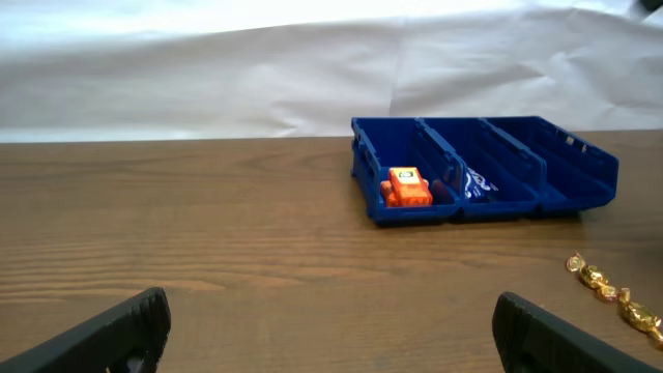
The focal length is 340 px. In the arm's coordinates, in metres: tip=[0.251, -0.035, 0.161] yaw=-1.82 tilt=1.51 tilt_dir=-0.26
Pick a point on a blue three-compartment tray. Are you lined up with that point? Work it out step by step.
Blue three-compartment tray: at (530, 164)
Going straight down, the gripper lands: below the image
Gap right in the image ~ 0.232 m
Gap up in the image ~ 0.306 m
Image right, in the arm's axes = (cos(yaw), sin(yaw)) = (cos(-1.82), sin(-1.82)) = (-0.247, -0.969)
Image up, in the arm's axes = (-sin(yaw), cos(yaw)) = (0.969, -0.247)
Move = gap right * image right + gap up * image up = 0.232 * (-0.247, -0.969) + 0.306 * (0.969, -0.247) = (0.239, -0.300) m
New position = tip + move = (0.251, -0.035) + (0.239, -0.300) = (0.490, -0.335) m
Distance to move = sqrt(0.239**2 + (-0.300)**2) = 0.384 m
Lined up (within 0.02 m)? 0.384 >= 0.02, so no
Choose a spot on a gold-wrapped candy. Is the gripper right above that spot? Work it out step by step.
Gold-wrapped candy: at (593, 276)
Going straight down, the gripper lands: below the image
Gap right in the image ~ 0.260 m
Gap up in the image ~ 0.188 m
Image right, in the arm's axes = (cos(yaw), sin(yaw)) = (cos(-1.82), sin(-1.82)) = (-0.247, -0.969)
Image up, in the arm's axes = (-sin(yaw), cos(yaw)) = (0.969, -0.247)
Move = gap right * image right + gap up * image up = 0.260 * (-0.247, -0.969) + 0.188 * (0.969, -0.247) = (0.118, -0.298) m
New position = tip + move = (0.251, -0.035) + (0.118, -0.298) = (0.369, -0.333) m
Distance to move = sqrt(0.118**2 + (-0.298)**2) = 0.321 m
Lined up (within 0.02 m)? 0.321 >= 0.02, so no
